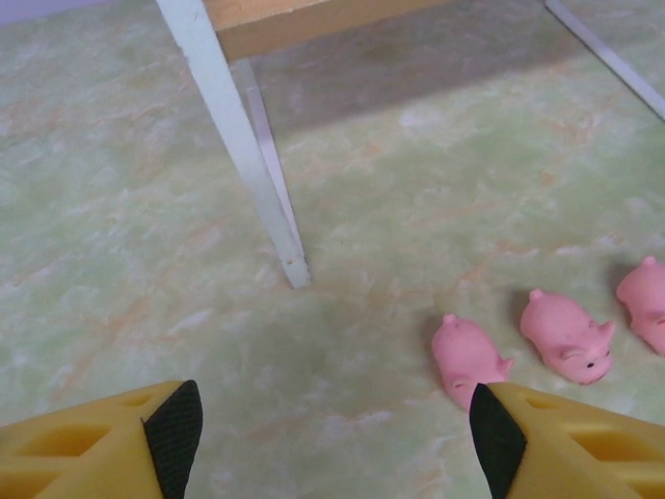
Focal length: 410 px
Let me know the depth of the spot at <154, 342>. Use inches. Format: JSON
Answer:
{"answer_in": 9.7}
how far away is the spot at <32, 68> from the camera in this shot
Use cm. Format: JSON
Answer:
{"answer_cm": 41.9}
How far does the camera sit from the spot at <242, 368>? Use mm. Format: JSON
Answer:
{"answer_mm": 232}
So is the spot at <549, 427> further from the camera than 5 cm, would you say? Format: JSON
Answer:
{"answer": true}
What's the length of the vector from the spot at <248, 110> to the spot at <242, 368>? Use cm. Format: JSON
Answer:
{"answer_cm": 21.6}
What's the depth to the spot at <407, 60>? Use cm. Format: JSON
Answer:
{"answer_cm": 35.4}
